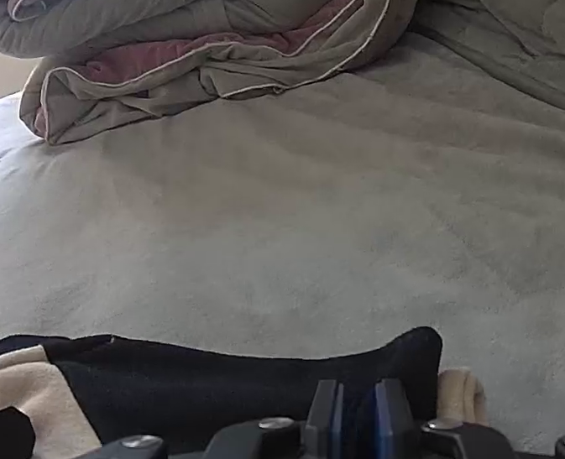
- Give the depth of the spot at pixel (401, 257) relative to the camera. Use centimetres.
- Close to 29.2 cm.
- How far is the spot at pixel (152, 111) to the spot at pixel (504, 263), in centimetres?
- Estimated: 49.4 cm.
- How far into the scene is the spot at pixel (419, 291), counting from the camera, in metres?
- 0.264 m, roughly.
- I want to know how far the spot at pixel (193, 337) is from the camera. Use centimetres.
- Estimated at 27.7 cm.
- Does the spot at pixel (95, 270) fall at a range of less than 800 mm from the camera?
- yes
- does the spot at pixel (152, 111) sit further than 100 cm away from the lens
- no
